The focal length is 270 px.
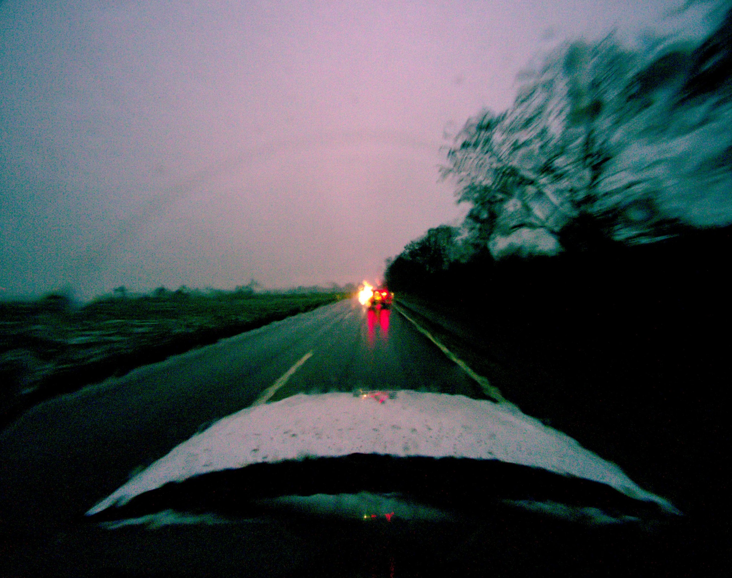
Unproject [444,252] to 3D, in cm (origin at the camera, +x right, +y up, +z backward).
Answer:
(1056, 494, -3946)

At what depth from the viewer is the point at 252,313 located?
1304 inches

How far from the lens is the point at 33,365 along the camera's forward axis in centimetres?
1053

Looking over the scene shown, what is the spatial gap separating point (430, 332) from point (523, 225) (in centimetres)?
1081

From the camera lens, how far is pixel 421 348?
22.8 feet

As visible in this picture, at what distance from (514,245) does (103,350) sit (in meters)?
23.9

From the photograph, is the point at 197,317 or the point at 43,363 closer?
the point at 43,363

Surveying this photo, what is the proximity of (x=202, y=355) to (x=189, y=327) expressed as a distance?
16.9 meters

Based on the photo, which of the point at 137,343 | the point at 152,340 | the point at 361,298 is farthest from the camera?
the point at 361,298

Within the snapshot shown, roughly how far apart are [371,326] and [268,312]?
17.1m

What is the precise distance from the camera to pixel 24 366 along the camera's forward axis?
10.5 meters

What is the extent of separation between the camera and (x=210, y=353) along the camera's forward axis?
7402 mm

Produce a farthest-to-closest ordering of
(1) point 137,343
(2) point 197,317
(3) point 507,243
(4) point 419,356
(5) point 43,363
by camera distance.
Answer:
(2) point 197,317 > (3) point 507,243 > (1) point 137,343 > (5) point 43,363 > (4) point 419,356

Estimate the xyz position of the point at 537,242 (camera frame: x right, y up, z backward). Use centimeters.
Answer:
(1109, 293, -1824)

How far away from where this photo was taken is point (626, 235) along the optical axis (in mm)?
10387

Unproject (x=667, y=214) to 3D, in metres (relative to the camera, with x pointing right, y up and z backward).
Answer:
(10.07, 2.43, -9.31)

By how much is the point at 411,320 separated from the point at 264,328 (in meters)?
6.91

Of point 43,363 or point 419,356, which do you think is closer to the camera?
point 419,356

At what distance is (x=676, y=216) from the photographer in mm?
9027

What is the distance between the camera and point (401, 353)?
6.45 metres

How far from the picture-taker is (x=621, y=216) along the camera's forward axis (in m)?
9.43

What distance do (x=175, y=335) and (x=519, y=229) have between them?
70.1ft

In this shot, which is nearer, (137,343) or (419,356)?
(419,356)
